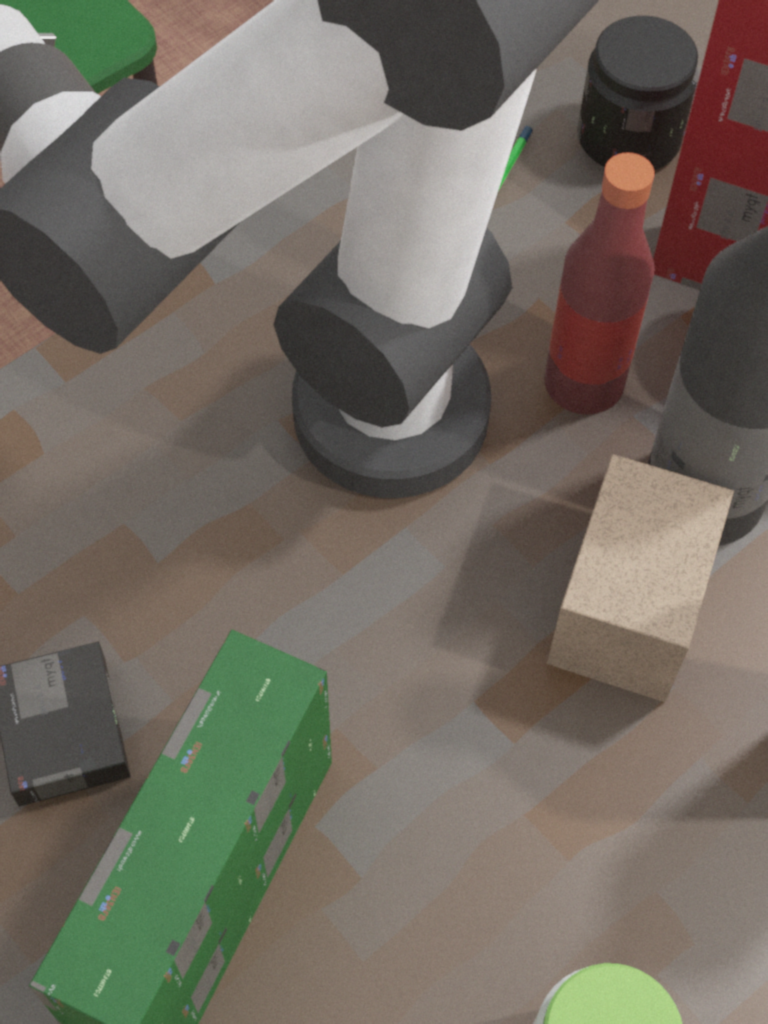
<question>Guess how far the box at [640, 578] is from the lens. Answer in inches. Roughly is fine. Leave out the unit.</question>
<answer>39</answer>
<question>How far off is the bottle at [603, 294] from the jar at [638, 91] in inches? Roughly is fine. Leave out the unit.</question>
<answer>9</answer>
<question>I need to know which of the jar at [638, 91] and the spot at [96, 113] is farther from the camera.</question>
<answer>jar at [638, 91]</answer>
